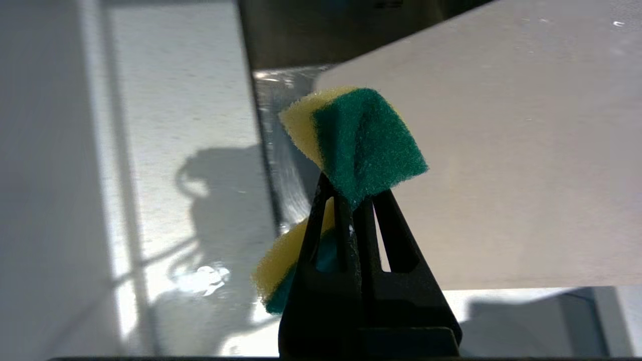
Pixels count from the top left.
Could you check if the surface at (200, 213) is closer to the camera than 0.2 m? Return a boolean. False
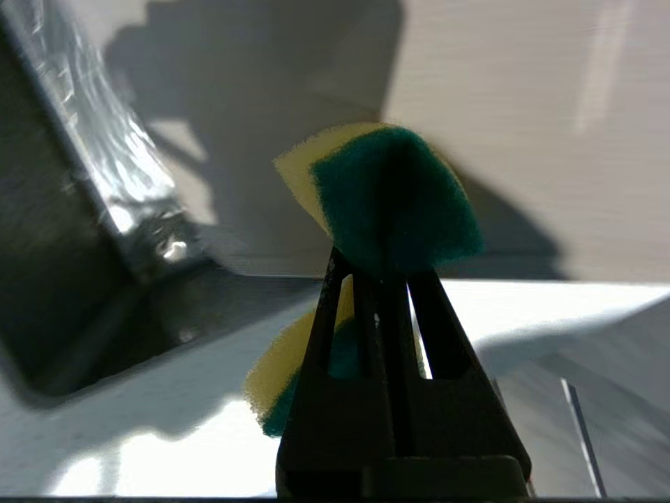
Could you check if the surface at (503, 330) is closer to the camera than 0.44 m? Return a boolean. True
